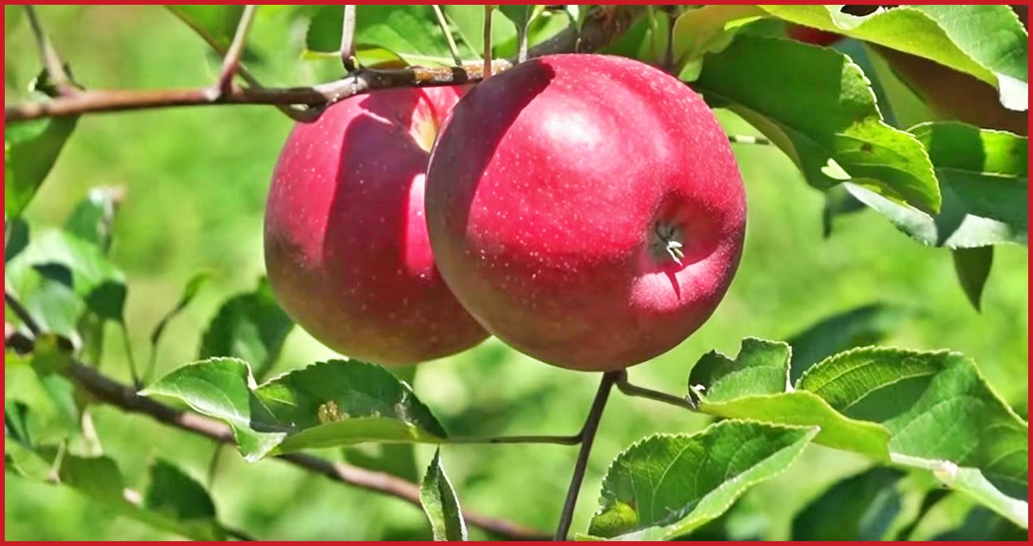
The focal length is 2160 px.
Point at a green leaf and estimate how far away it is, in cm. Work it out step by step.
Position in the image: (304, 405)
Endpoints: (144, 391), (440, 424)
Size in pixels = sqrt((440 - 144)^2 + (424 - 391)^2) = 298 px
Real size: about 7.2 cm
Depth = focal length * real size / size in pixels = 2160 * 7.2 / 298 = 52.2 cm
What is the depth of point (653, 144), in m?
0.49
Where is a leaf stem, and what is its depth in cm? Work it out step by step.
Position in the image: (655, 394)
Endpoints: (616, 383), (698, 408)
Size in pixels = sqrt((698 - 616)^2 + (408 - 383)^2) = 86 px
Real size: about 2.1 cm
Depth = focal length * real size / size in pixels = 2160 * 2.1 / 86 = 52.7 cm
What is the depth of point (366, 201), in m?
0.55
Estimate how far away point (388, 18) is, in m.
0.62
